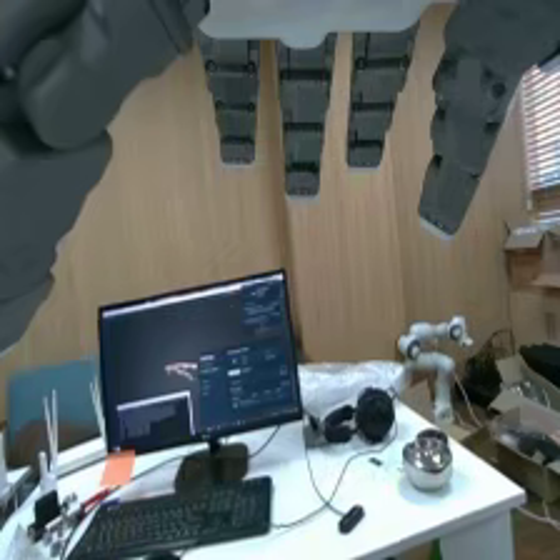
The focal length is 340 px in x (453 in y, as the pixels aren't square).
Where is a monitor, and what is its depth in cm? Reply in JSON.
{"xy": [208, 363], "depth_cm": 96.6}
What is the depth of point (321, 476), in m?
0.865
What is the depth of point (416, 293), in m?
3.000
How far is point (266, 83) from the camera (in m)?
2.734
